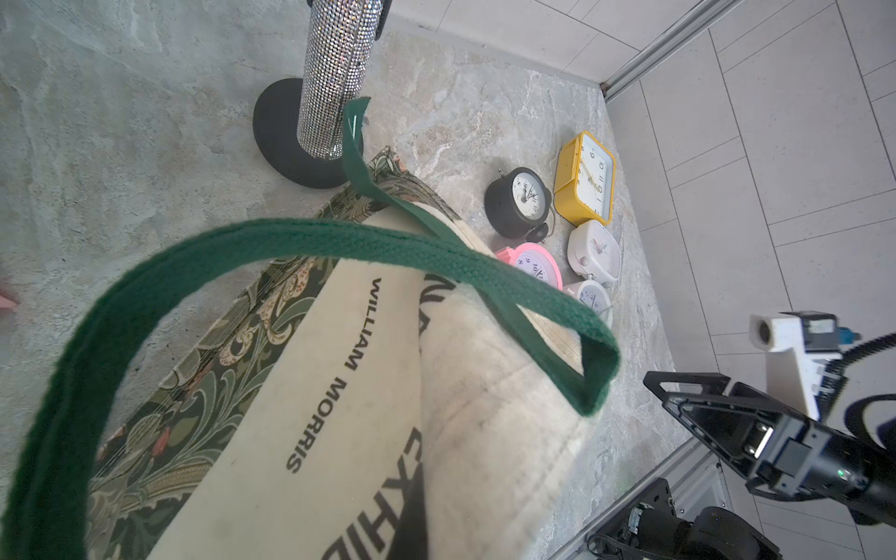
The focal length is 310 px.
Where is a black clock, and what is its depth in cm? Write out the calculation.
Position in the image: (518, 195)
Endpoints: (485, 197), (550, 208)
Size in pixels = √((550 − 485)² + (208 − 197)²) = 66 px
Physical size ≈ 10.2 cm
Distance from the camera = focal length × physical size / size in pixels = 310 × 10.2 / 66 = 47.9 cm
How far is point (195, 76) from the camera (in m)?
0.298
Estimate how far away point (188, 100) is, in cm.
29.2
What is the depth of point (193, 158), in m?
0.286
